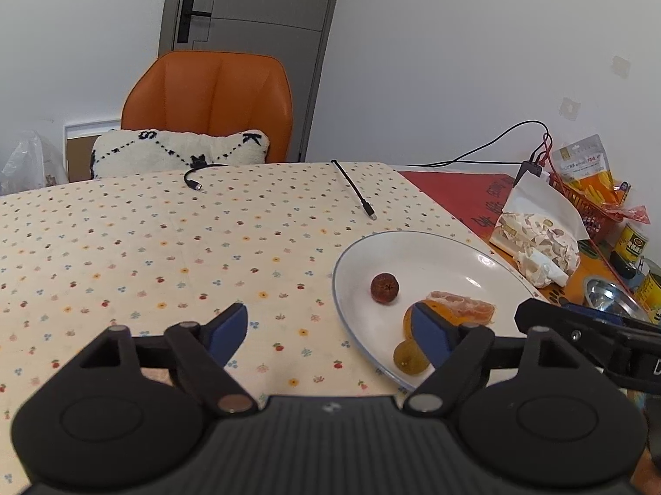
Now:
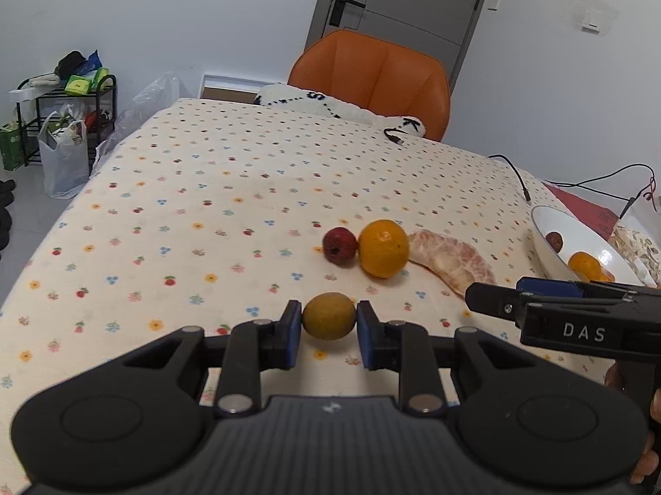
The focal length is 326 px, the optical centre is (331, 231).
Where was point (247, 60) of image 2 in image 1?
[103, 100]
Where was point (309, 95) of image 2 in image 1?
[141, 136]
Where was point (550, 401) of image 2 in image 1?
on the gripper
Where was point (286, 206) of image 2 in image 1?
[34, 345]
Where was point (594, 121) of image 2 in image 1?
[471, 80]
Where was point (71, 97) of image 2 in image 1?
out of view
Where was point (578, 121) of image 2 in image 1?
[454, 85]
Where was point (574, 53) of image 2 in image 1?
[440, 13]
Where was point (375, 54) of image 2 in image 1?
[207, 70]
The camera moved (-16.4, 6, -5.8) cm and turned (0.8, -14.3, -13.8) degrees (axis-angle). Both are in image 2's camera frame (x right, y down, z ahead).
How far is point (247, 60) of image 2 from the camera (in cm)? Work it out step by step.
Match in image 1: (103, 100)
Lens distortion: too large to triangulate
Estimated depth ≈ 146.9 cm
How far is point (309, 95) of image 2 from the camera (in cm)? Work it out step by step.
Match in image 1: (141, 136)
Lens distortion: too large to triangulate
Estimated depth ≈ 83.4 cm
